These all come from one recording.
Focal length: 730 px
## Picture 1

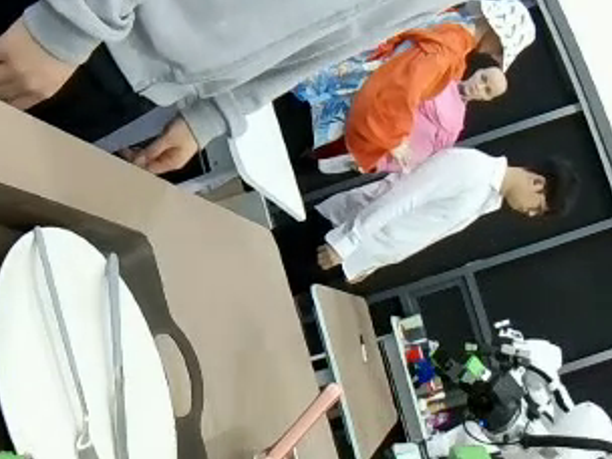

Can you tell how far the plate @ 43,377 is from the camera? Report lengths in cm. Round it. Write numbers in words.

Forty-seven centimetres

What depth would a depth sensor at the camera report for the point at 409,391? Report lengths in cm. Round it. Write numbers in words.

Four hundred three centimetres

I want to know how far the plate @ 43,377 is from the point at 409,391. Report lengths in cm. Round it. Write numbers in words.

Three hundred seventy-three centimetres

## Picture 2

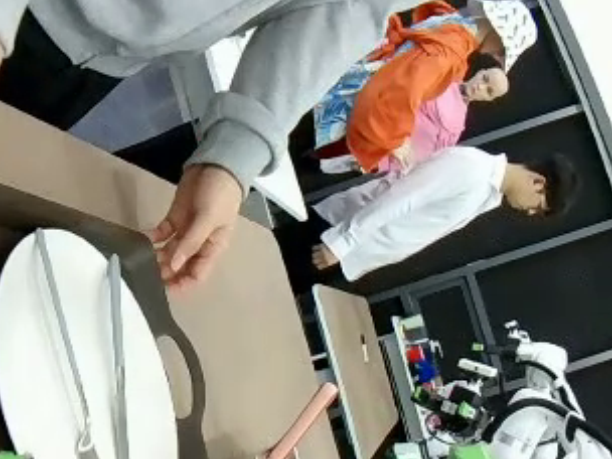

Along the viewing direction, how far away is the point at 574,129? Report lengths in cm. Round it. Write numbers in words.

Four hundred sixty centimetres

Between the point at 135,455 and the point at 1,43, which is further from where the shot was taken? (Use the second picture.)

The point at 135,455

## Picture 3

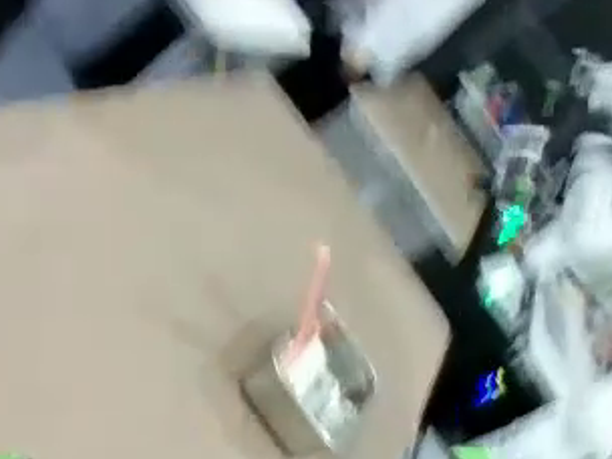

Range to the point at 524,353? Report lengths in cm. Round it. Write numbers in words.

Two hundred sixteen centimetres

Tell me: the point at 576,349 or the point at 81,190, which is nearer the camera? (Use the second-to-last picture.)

The point at 81,190

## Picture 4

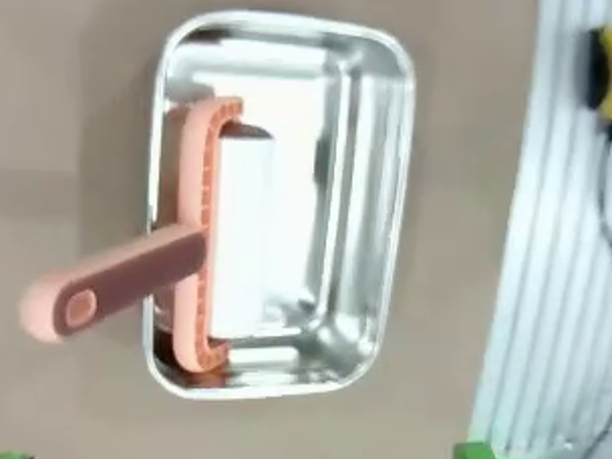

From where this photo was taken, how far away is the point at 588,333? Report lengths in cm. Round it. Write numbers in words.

Seventy-three centimetres

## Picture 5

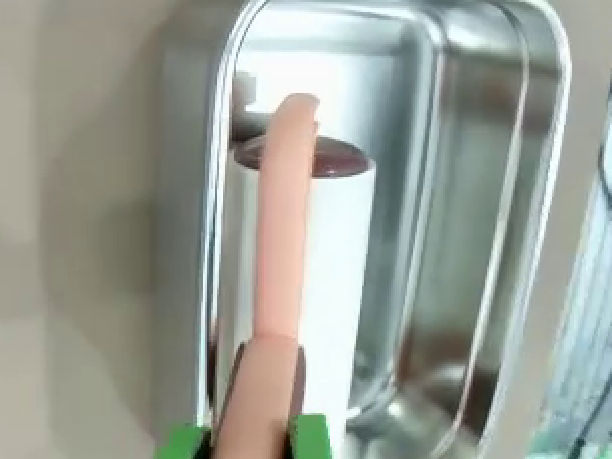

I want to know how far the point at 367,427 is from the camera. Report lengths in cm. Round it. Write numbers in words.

Twenty-nine centimetres

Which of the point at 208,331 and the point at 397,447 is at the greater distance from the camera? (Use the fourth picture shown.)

The point at 397,447

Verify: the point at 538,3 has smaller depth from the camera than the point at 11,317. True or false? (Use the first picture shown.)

False

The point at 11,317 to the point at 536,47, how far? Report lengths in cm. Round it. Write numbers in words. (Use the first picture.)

Four hundred seventy-nine centimetres

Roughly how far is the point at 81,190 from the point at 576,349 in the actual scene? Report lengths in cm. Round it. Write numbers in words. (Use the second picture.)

Four hundred thirty-six centimetres

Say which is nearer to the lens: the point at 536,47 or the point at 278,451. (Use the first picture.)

The point at 278,451

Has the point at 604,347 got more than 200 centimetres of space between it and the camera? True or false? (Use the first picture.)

True

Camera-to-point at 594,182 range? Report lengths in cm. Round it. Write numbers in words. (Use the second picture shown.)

Four hundred fifty-five centimetres

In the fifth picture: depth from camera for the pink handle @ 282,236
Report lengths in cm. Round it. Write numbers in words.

Seventeen centimetres

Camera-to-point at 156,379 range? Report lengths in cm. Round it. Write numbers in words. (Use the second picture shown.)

Sixty-four centimetres

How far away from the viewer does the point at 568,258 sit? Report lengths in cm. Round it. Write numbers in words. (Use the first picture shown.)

Four hundred fifty-four centimetres

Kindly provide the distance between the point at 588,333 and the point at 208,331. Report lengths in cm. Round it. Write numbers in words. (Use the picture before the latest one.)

Fifty-one centimetres

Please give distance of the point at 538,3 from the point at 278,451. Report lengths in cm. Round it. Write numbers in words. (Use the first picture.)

Four hundred sixty-six centimetres

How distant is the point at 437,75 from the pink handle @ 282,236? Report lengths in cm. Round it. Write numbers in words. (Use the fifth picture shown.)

Twelve centimetres

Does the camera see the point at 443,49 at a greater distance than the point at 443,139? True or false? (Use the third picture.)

True

